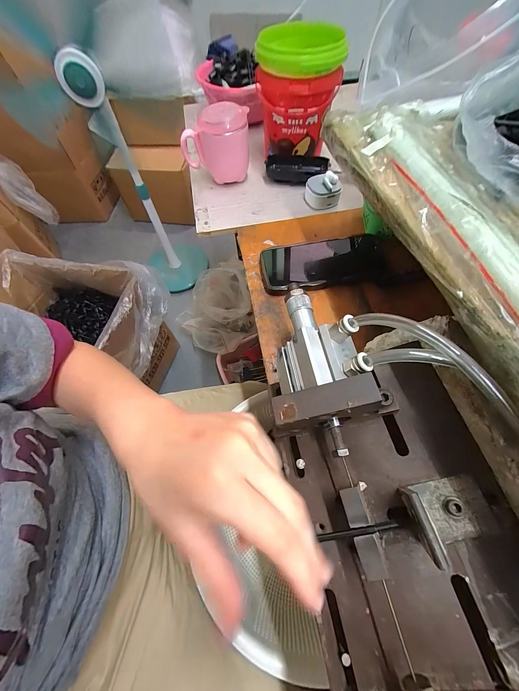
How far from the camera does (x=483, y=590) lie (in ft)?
0.519

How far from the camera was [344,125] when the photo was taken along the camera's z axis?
267 mm

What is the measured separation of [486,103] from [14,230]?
62.58 inches

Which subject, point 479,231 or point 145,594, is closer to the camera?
point 479,231

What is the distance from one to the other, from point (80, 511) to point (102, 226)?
173.6 cm

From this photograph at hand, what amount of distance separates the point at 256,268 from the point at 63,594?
0.389 metres

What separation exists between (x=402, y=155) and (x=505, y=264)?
0.137m

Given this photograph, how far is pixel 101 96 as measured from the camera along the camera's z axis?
0.673m

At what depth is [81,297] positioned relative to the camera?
88.1 centimetres

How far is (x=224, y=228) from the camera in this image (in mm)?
411

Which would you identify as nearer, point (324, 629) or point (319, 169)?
point (324, 629)

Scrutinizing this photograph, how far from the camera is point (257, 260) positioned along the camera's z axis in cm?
37.1

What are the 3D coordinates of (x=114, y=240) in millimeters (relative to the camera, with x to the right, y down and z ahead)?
(-880, -641, 1546)

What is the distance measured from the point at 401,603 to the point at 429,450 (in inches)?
3.98

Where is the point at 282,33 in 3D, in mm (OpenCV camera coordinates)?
(35, -480, 391)

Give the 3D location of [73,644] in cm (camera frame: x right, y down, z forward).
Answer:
(-17.2, 27.7, 23.5)

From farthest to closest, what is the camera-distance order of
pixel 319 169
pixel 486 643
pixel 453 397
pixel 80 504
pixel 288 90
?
1. pixel 319 169
2. pixel 288 90
3. pixel 80 504
4. pixel 453 397
5. pixel 486 643

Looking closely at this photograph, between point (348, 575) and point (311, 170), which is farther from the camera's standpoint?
point (311, 170)

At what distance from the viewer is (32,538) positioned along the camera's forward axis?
6.94 inches

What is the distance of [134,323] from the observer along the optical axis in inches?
26.73

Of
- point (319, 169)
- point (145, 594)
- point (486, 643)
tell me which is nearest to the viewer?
point (486, 643)

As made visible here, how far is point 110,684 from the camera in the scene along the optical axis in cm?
25.7

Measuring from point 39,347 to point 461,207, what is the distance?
345mm
